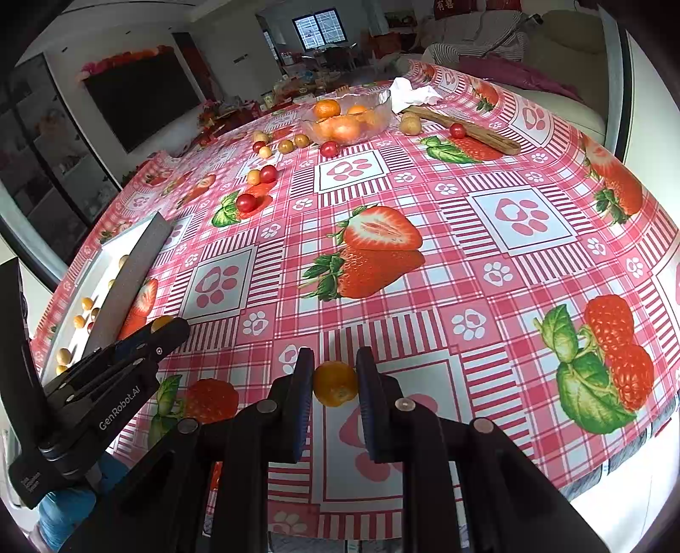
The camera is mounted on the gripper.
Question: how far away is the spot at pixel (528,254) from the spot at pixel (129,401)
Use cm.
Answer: 24.2

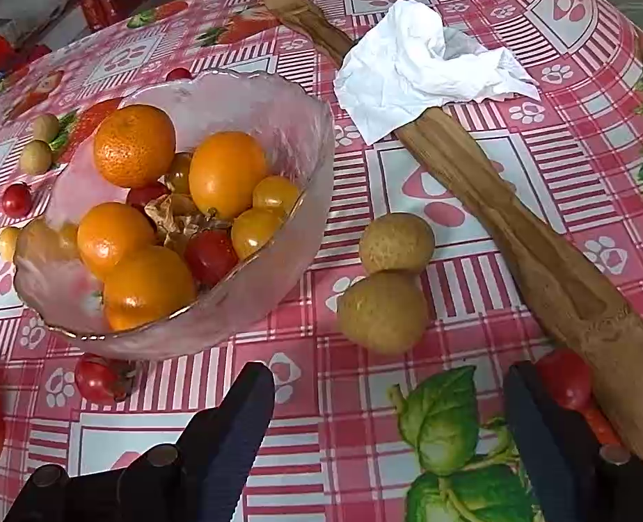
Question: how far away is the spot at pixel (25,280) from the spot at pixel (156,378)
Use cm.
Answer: 6.1

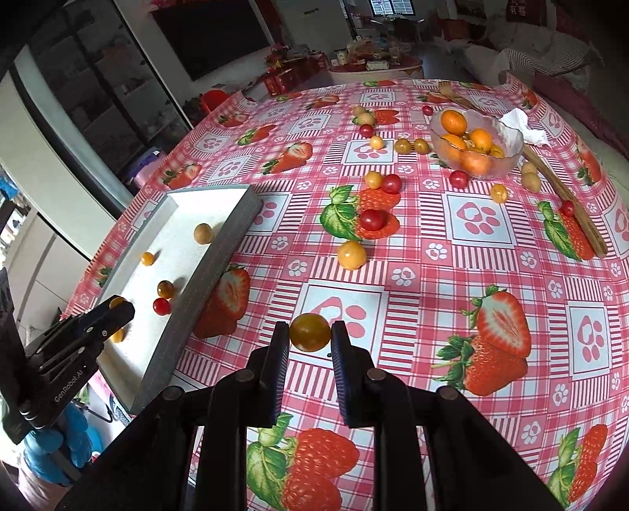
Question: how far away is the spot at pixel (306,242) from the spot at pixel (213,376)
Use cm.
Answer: 16.0

